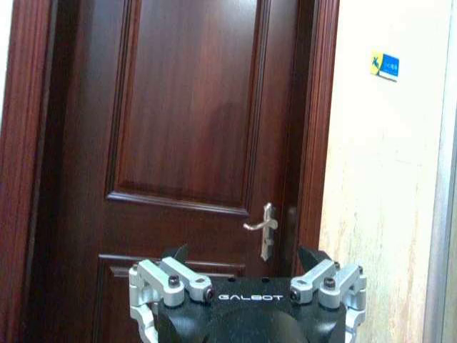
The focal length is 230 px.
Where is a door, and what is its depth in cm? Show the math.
Position in the image: (192, 122)
Edges: (62, 163), (285, 179)
Size in pixels = √((285 - 62)² + (179 - 163)²) = 224 px
True size ≈ 68.5 cm
Depth = focal length · true size / size in pixels = 230 · 68.5 / 224 = 70.3 cm
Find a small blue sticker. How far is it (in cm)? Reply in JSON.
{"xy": [384, 66], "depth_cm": 81.5}
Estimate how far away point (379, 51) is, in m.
0.81
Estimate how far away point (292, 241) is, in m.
0.74
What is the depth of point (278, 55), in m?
0.82
